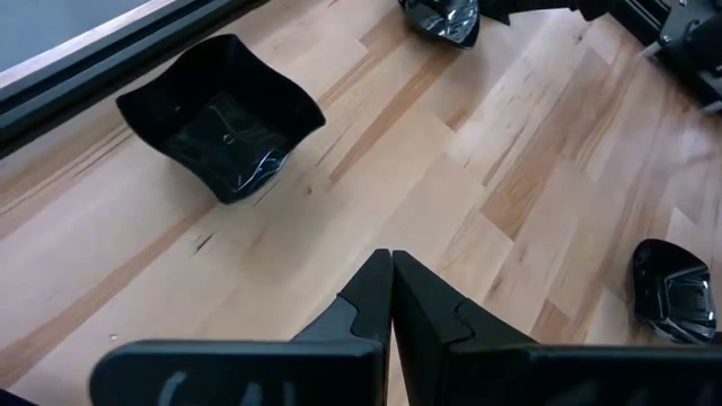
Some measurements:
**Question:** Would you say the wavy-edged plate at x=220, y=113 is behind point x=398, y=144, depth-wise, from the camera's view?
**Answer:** No.

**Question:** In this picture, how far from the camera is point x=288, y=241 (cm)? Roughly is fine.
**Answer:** Approx. 23cm.

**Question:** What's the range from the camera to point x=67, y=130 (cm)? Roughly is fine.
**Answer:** Approx. 21cm.

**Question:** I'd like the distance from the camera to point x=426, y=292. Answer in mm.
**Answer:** Approx. 77mm.

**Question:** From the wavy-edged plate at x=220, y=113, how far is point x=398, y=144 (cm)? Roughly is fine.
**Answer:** Approx. 13cm.

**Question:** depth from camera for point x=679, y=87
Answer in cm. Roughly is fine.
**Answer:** Approx. 46cm.

